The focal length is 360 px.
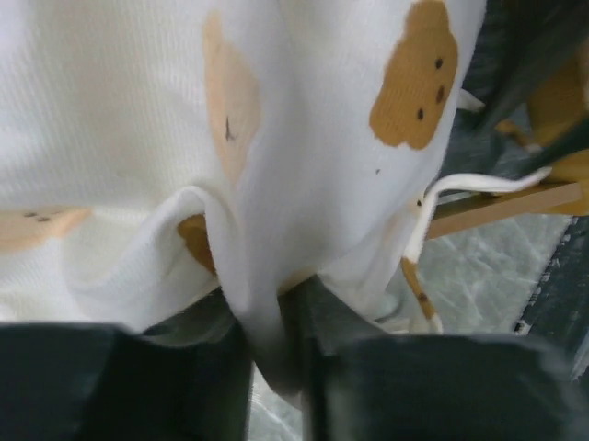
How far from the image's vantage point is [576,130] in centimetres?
13.1

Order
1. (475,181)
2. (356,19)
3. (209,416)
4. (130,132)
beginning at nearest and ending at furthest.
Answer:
(209,416) < (356,19) < (130,132) < (475,181)

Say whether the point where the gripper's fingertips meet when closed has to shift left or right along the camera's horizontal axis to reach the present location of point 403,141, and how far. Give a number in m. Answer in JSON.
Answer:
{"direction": "right", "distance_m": 0.037}

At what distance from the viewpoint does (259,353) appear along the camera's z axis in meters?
0.099

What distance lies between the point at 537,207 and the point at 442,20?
137mm

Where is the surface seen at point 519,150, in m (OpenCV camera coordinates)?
(0.122, -0.039, 0.193)

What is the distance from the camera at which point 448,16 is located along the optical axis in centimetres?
9.7

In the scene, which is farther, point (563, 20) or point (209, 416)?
point (563, 20)

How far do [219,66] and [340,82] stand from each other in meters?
0.031

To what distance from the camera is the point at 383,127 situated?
0.324 ft

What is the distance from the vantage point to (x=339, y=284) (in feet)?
0.413

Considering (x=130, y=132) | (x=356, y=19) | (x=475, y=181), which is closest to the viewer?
(x=356, y=19)

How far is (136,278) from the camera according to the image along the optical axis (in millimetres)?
113

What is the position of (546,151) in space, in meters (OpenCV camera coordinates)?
(0.105, -0.030, 0.148)

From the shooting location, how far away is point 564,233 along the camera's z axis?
0.303 m

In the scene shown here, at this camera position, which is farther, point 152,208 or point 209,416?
point 152,208

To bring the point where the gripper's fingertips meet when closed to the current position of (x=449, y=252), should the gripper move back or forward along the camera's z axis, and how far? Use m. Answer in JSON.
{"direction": "forward", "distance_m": 0.142}

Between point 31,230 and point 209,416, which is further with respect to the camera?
point 31,230

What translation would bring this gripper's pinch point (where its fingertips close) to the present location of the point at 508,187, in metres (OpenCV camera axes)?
(0.118, -0.036, 0.036)

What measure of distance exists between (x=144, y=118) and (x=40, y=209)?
0.047 metres

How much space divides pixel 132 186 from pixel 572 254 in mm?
349

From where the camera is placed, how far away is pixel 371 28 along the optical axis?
0.090 metres

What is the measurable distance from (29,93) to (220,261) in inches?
2.75

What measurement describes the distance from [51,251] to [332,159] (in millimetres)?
96

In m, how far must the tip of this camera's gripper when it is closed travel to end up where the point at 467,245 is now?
0.207

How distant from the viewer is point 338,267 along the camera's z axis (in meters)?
0.124

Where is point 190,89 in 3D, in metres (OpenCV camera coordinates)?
(-0.029, -0.038, 0.102)
